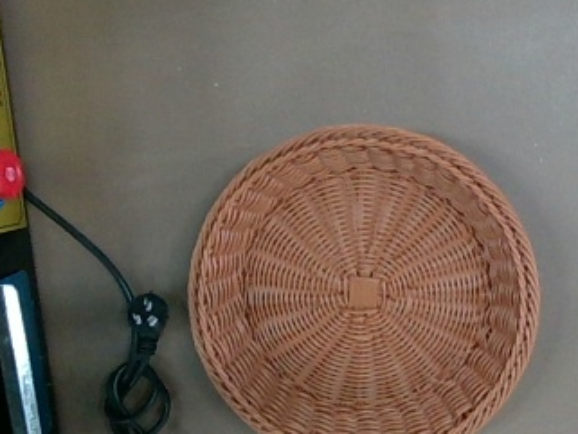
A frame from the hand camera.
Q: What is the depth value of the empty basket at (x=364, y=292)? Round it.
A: 61 cm
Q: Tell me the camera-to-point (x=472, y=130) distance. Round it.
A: 60 cm
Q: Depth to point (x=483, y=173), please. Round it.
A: 54 cm
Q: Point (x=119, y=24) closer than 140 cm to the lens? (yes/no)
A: Yes
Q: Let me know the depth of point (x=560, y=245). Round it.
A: 59 cm
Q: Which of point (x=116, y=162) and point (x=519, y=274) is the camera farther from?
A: Point (x=116, y=162)
